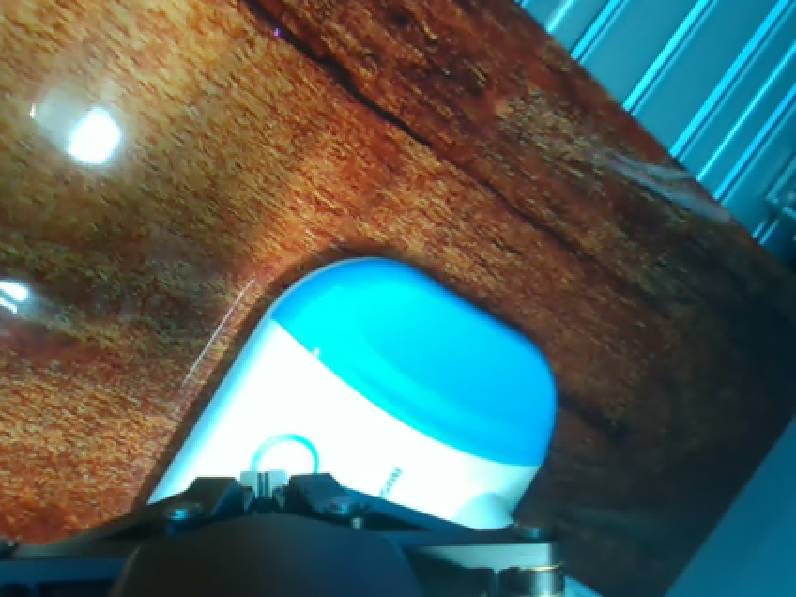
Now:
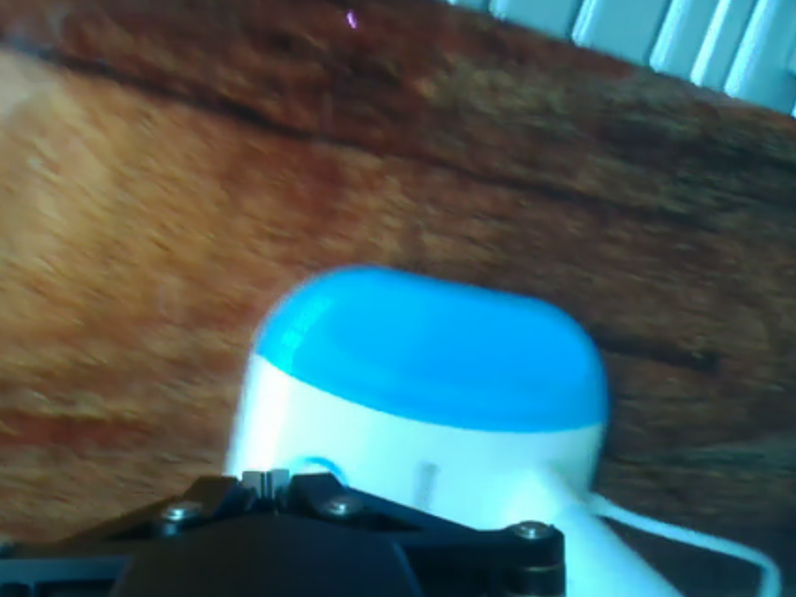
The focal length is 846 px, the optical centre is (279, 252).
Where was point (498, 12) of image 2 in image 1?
[579, 59]
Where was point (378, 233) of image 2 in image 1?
[410, 231]
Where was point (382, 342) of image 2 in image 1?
[393, 340]
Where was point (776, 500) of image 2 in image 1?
[620, 568]
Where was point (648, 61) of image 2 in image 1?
[671, 150]
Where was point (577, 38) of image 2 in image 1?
[630, 108]
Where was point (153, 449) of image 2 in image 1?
[118, 387]
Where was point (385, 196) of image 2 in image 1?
[430, 198]
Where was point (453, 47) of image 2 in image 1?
[537, 79]
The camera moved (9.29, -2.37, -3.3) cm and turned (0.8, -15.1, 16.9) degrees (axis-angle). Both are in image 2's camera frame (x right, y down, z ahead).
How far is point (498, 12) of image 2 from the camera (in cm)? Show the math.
Same point in image 1: (579, 59)
Lens distortion: small
Without the rotation = (579, 59) rotated by (-0.8, 15.1, -16.9) degrees = (776, -78)
Shift in x = 776 − 498 = 278 px
Pixels from centre = 776 − 279 = 497 px
Depth = (focal length × move right − pixels from centre × move ahead) ÷ shift = (846 × 9.29 − 497 × (-3.3)) ÷ 278 = (7859.34 − (-1640.1)) ÷ 278 = 9499.44 ÷ 278 = 34.2 cm
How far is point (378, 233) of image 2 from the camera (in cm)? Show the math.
Same point in image 1: (410, 231)
Lens distortion: small
Without the rotation = (410, 231) rotated by (-0.8, 15.1, -16.9) degrees = (639, 167)
Shift in x = 639 − 378 = 261 px
Pixels from centre = 639 − 279 = 360 px
Depth = (focal length × move right − pixels from centre × move ahead) ÷ shift = (846 × 9.29 − 360 × (-3.3)) ÷ 261 = (7859.34 − (-1188)) ÷ 261 = 9047.34 ÷ 261 = 34.7 cm
